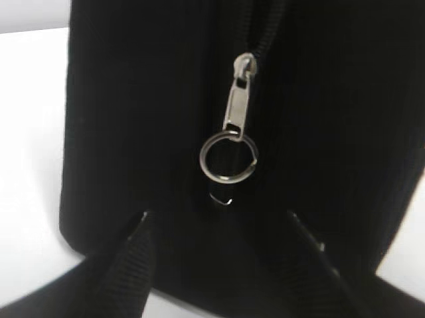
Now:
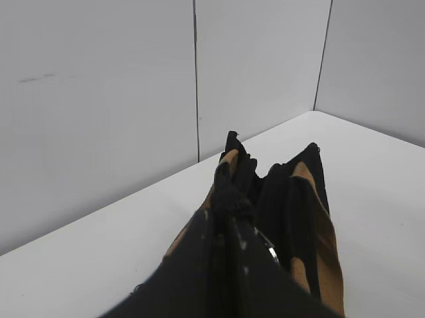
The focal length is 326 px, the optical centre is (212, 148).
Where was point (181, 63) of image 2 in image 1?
out of view
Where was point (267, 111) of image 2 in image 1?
out of view
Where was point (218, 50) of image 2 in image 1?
out of view
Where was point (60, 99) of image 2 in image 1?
out of view
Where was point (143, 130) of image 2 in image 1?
out of view
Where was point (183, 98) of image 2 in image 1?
out of view
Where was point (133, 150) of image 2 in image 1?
out of view
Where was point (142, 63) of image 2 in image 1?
out of view
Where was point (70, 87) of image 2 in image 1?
out of view
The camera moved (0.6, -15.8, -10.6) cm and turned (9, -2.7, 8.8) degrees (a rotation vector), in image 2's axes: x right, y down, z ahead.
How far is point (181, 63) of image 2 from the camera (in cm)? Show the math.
Match in image 1: out of view, so can't triangulate
Depth by eye ≈ 55.5 cm
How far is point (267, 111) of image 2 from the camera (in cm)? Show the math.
Match in image 1: out of view, so can't triangulate
Depth by eye ≈ 78.2 cm
